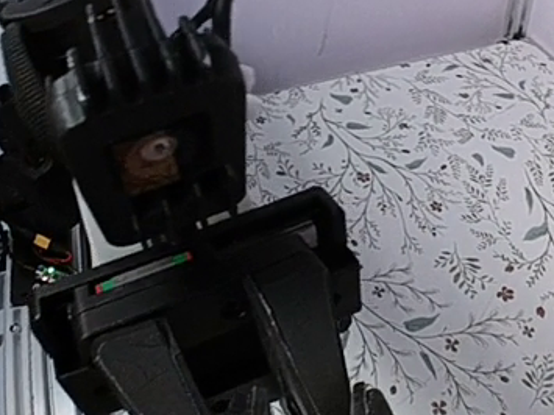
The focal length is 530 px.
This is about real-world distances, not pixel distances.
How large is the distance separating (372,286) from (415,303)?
0.148 ft

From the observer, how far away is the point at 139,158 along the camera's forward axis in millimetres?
97

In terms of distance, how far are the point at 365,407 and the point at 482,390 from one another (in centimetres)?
38.5

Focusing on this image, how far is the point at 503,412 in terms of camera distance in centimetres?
40.0

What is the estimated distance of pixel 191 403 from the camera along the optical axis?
0.12 meters

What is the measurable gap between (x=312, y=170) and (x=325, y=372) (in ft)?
1.61

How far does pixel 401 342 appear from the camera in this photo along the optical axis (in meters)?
0.46

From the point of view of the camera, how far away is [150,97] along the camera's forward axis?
0.277 feet

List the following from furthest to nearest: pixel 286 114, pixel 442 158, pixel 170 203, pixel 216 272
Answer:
pixel 286 114 → pixel 442 158 → pixel 216 272 → pixel 170 203

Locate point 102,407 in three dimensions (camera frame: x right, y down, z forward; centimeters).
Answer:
(-5.7, 6.6, 16.0)

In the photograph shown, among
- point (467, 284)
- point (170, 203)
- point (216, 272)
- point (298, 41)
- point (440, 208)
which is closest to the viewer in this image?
point (170, 203)

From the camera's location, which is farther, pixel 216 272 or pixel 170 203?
pixel 216 272

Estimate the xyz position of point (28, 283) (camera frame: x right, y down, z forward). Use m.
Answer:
(-0.259, 0.084, 0.516)

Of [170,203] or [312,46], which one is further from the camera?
[312,46]

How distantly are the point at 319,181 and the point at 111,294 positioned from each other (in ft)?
1.54

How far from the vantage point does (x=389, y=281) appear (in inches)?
19.74

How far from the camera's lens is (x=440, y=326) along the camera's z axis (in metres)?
0.46

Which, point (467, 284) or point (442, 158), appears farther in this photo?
point (442, 158)

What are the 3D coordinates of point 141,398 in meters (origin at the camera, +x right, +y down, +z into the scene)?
(-0.033, 0.047, 0.121)

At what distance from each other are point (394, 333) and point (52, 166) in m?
0.34

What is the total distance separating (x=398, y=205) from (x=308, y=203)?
0.42m

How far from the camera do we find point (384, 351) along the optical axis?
45.3 cm

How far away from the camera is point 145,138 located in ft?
0.30
